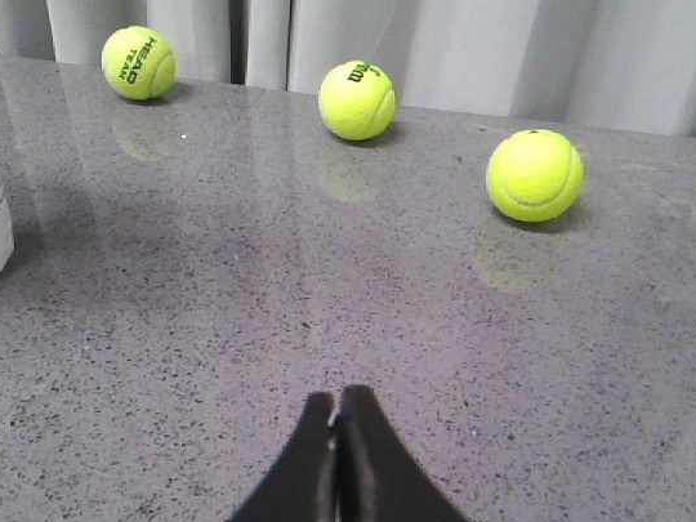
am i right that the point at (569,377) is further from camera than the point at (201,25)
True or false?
false
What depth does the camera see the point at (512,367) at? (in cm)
34.9 cm
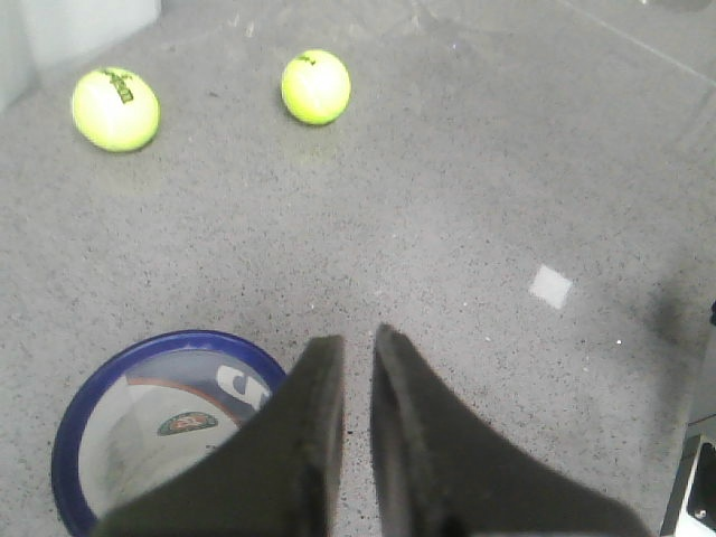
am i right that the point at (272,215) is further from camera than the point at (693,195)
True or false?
false
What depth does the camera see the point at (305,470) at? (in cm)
6.7 cm
